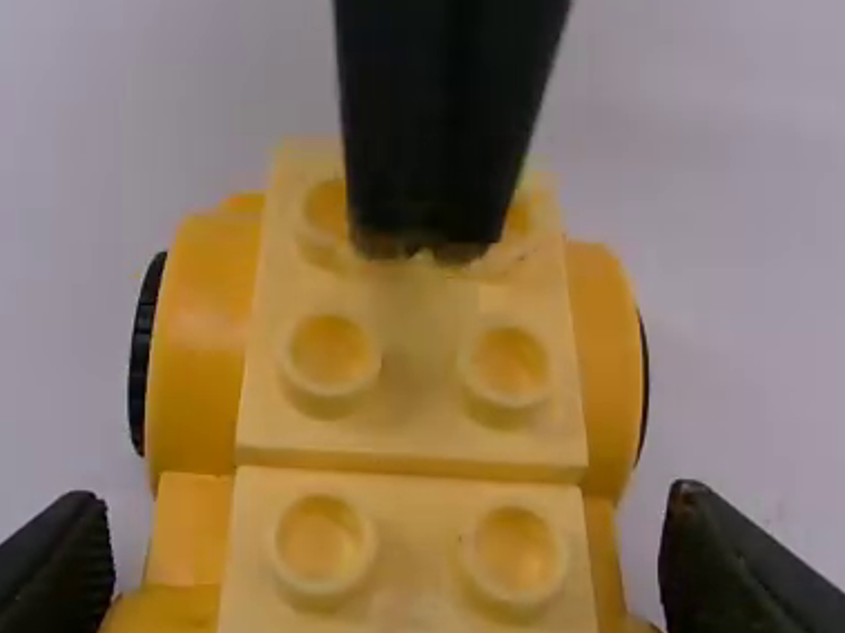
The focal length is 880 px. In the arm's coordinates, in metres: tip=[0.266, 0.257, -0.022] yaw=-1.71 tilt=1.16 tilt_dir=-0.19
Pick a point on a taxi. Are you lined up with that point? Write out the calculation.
Taxi: at (413, 440)
Spot straight below the gripper: (381, 538)
Gap right in the picture ≈ 0.001 m
Gap up in the picture ≈ 0.001 m
Picture right, in the arm's axes = (cos(yaw), sin(yaw)) = (cos(-1.71), sin(-1.71)) = (-0.139, -0.990)
Picture up, in the arm's axes = (-sin(yaw), cos(yaw)) = (0.990, -0.139)
Move = gap right · picture right + gap up · picture up = 0.001 · (-0.139, -0.990) + 0.001 · (0.990, -0.139) = (0.001, -0.001) m
New position = tip + move = (0.266, 0.257) + (0.001, -0.001) = (0.267, 0.256) m
Distance to move = √(0.001² + (-0.001)²) = 0.001 m
Lined up (within 0.02 m)? 0.001 < 0.02, so yes
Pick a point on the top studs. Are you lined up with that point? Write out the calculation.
Top studs: at (331, 357)
Spot straight below the gripper: (381, 538)
Gap right in the picture ≈ -0.007 m
Gap up in the picture ≈ 0.009 m
Picture right, in the arm's axes = (cos(yaw), sin(yaw)) = (cos(-1.71), sin(-1.71)) = (-0.139, -0.990)
Picture up, in the arm's axes = (-sin(yaw), cos(yaw)) = (0.990, -0.139)
Move = gap right · picture right + gap up · picture up = -0.007 · (-0.139, -0.990) + 0.009 · (0.990, -0.139) = (0.010, 0.006) m
New position = tip + move = (0.266, 0.257) + (0.010, 0.006) = (0.276, 0.263) m
Distance to move = √(0.010² + 0.006²) = 0.012 m
Lined up (within 0.02 m)? 0.012 < 0.02, so yes
